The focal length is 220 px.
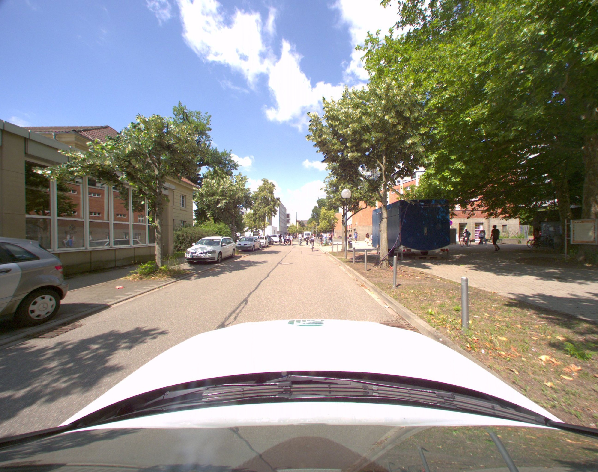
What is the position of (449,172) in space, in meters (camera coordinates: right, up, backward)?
(5.95, 2.50, -9.08)

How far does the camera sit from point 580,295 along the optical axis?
4.56 metres

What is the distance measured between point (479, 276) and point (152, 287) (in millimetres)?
9725

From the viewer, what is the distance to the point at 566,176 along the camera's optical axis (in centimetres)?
1145

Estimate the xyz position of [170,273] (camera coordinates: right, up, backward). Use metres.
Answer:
(-5.19, -1.50, -8.73)

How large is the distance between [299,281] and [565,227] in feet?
34.5

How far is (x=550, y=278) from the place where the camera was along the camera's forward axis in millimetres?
6087

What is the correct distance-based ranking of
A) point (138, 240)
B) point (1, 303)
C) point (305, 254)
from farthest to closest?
point (305, 254) > point (138, 240) > point (1, 303)

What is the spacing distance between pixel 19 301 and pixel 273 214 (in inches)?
1142

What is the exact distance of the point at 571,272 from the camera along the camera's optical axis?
673 cm

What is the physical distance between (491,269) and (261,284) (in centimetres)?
778

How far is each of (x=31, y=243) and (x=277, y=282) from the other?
5.47 m

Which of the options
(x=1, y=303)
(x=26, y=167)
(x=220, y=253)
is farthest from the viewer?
(x=220, y=253)

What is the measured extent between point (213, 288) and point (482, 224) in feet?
111

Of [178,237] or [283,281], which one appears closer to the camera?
[283,281]

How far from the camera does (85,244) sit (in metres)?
9.28

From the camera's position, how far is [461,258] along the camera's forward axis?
35.6ft

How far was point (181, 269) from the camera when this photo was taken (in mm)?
9234

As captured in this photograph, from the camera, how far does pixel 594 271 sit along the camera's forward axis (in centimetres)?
670

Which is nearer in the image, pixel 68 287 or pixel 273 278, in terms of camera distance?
pixel 68 287

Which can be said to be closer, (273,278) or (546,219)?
(273,278)

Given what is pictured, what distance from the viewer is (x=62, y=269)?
4.45m

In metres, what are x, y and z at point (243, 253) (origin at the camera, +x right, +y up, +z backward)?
(-4.91, -1.52, -18.48)
